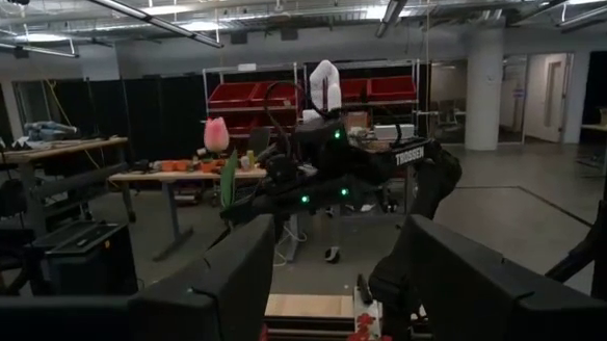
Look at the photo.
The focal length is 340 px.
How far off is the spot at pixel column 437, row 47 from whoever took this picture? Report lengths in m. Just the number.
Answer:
5.05
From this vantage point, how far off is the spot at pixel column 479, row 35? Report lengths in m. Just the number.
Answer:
5.02
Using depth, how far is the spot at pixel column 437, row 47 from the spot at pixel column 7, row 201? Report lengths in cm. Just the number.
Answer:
558
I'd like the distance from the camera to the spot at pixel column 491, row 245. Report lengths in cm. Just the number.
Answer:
287
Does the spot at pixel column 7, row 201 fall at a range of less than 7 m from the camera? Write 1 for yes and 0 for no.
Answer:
1
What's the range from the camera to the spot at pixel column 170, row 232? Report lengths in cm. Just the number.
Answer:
367
